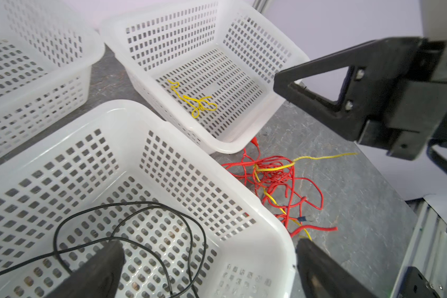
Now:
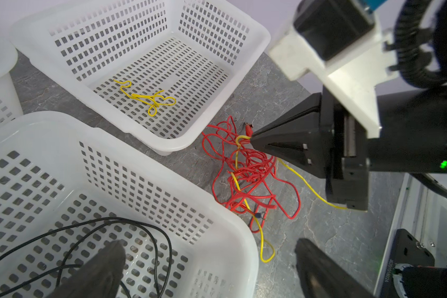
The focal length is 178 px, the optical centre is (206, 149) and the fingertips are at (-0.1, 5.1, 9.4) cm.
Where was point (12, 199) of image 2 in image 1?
[85, 170]
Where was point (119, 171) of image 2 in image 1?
[177, 162]
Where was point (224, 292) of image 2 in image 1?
[261, 287]
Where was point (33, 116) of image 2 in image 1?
[118, 102]
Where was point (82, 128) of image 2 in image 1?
[156, 120]
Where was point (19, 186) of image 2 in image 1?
[92, 160]
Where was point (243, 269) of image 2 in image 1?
[282, 268]
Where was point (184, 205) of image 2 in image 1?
[232, 202]
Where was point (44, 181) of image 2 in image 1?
[108, 159]
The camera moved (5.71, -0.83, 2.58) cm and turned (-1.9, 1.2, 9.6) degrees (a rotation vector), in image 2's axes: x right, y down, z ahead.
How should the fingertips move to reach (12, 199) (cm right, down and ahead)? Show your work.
In image 1: (85, 170)
Lens distortion: small
Corrected for the turn = (85, 170) rotated by (1.9, -1.2, -9.6) degrees = (85, 185)
Shift in x = 85 - 12 = 73 px
Pixels from centre = 85 - 206 = -121 px
Depth = (focal length * move right - pixels from centre * move ahead) / shift = (178 * 5.71 - (-121) * 2.58) / 73 = (1016.38 - (-312.18)) / 73 = 1328.56 / 73 = 18.2 cm
Right of the camera ~ -20.0 cm
Down from the camera ~ 4.8 cm
From the fingertips = (right, down, depth) - fingertips = (-20.0, 4.8, 18.2) - (-0.1, 5.1, 9.4) = (-19.9, -0.3, 8.8) cm
Between the fingers? no
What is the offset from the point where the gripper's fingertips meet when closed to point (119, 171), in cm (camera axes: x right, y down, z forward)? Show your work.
In image 1: (177, 162)
Lens distortion: small
Corrected for the turn = (177, 162) rotated by (1.9, -1.2, -9.6) degrees = (175, 161)
Shift in x = 175 - 119 = 56 px
Pixels from centre = 175 - 206 = -31 px
Depth = (focal length * move right - pixels from centre * move ahead) / shift = (178 * 5.71 - (-31) * 2.58) / 56 = (1016.38 - (-79.98)) / 56 = 1096.36 / 56 = 19.6 cm
Right of the camera = (x - centre x) * depth / focal length = (119 - 206) * 19.6 / 178 = -9.6 cm
Down from the camera = (y - centre y) * depth / focal length = (171 - 149) * 19.6 / 178 = 2.4 cm
From the fingertips = (right, down, depth) - fingertips = (-9.6, 2.4, 19.6) - (-0.1, 5.1, 9.4) = (-9.5, -2.7, 10.2) cm
Between the fingers? no
